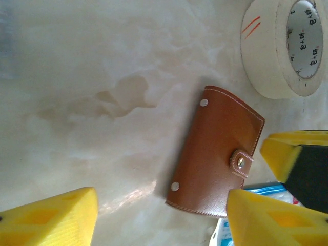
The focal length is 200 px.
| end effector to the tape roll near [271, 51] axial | 12.5 centimeters |
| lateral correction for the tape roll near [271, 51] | Right |
